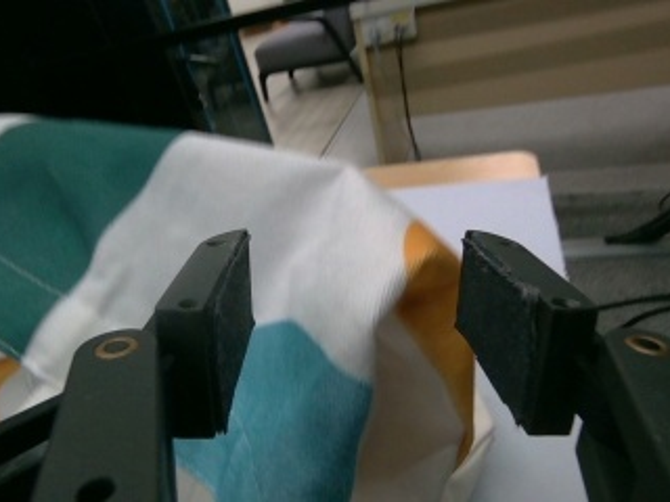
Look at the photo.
Along the camera's viewing axis, pixel (608, 183) is 1.61m out.
Judging by eye, pixel (97, 356) is 0.07m from the camera.
Between pixel (668, 327) and pixel (472, 32), the lens is nearest to pixel (668, 327).
